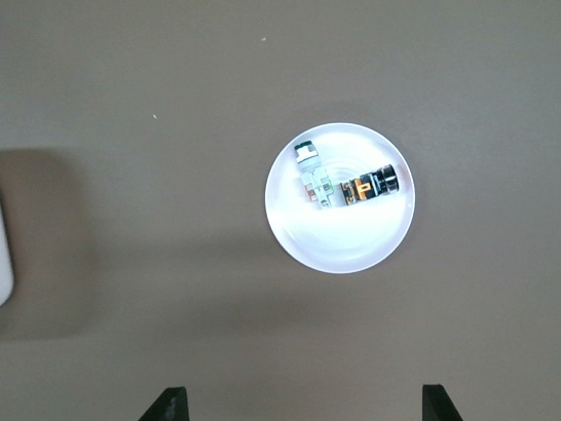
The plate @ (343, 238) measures 186 millimetres across.
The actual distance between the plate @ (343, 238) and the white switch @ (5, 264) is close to 446 millimetres.
